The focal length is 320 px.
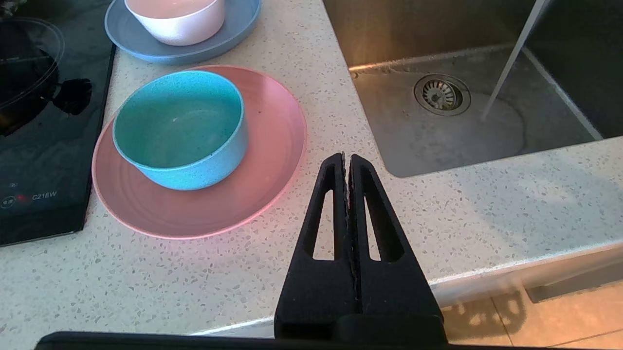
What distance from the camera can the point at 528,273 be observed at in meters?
0.307

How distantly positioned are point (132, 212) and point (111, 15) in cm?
27.6

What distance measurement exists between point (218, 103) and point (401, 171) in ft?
1.228

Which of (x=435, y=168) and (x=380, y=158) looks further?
(x=435, y=168)

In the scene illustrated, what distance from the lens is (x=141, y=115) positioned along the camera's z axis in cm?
30.3

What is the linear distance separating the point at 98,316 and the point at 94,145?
0.178 metres

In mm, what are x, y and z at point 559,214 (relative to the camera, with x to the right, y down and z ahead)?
(231, 32, 291)

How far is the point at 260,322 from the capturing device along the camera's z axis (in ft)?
0.817

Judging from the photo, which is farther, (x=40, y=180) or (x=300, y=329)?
(x=40, y=180)

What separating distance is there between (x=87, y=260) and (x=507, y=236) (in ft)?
1.226

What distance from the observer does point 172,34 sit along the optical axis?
0.379 metres

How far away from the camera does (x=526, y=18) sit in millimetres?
684

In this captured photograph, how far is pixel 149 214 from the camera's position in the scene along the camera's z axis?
28.9cm

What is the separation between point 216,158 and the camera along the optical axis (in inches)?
10.23

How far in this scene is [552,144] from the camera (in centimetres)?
60.6

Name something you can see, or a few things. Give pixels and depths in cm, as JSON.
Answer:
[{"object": "pink plate", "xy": [273, 160], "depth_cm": 31.8}]

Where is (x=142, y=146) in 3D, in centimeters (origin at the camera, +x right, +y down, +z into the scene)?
(-16.3, -3.2, 30.4)
